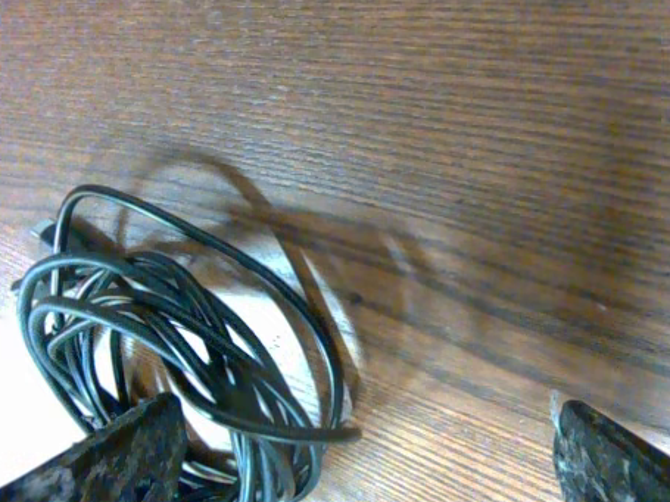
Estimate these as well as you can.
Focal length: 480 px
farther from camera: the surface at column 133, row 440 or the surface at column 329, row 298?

the surface at column 329, row 298

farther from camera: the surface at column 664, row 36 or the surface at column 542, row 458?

the surface at column 542, row 458

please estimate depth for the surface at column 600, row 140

0.089 m

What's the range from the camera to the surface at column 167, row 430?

0.090 m

